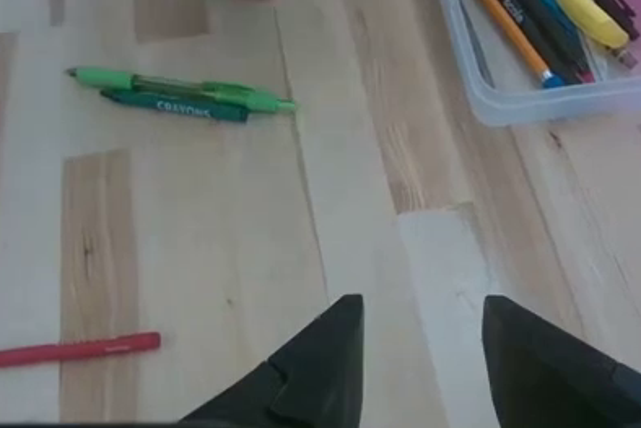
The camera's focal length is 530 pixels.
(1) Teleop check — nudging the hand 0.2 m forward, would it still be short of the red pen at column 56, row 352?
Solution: No.
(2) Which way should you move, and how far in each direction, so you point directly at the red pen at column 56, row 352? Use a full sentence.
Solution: The sideways and vertical offset from the gripper's axis to the red pen at column 56, row 352 is 0.164 m to the left and 0.090 m down.
